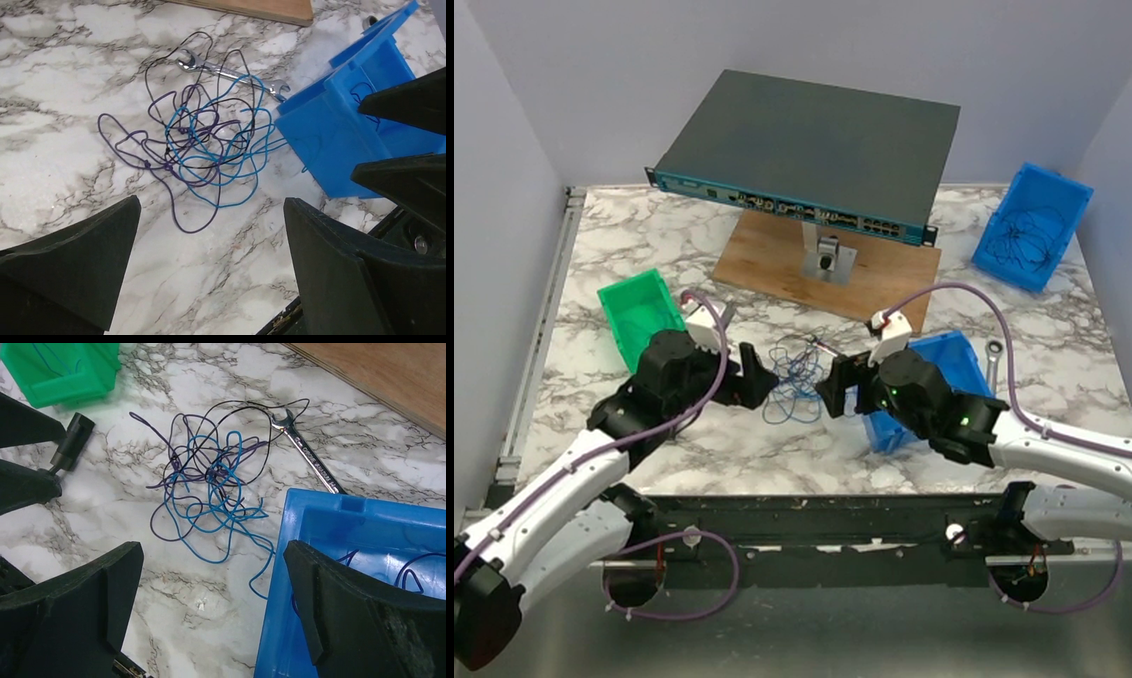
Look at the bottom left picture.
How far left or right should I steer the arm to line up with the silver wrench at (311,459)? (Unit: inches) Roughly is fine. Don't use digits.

right: four inches

